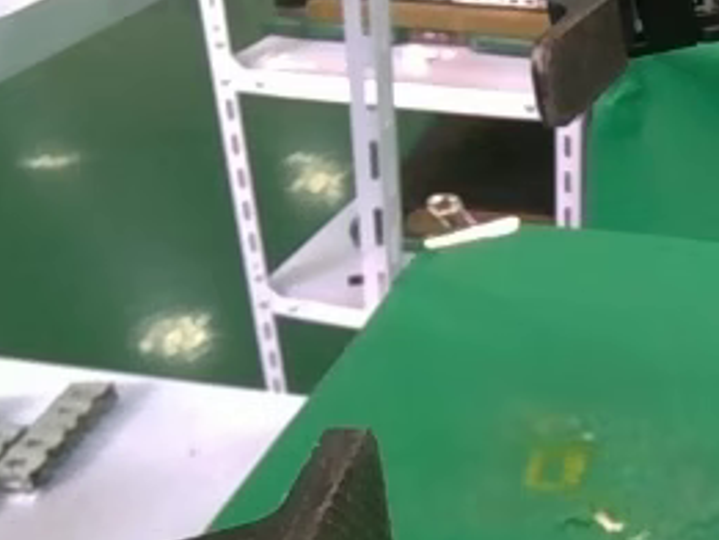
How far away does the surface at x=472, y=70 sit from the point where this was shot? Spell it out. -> Sixty inches
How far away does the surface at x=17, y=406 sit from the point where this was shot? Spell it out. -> Thirty-six inches
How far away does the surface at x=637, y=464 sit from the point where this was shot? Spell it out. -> Twenty-five inches
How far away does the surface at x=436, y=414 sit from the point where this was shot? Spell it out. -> Twenty-seven inches
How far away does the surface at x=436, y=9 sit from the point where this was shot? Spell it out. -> Sixty-two inches
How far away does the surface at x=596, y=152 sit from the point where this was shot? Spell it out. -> Fifty-two inches
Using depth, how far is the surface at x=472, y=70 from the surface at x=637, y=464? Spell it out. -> Thirty-seven inches
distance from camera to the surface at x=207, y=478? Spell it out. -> Thirty-three inches
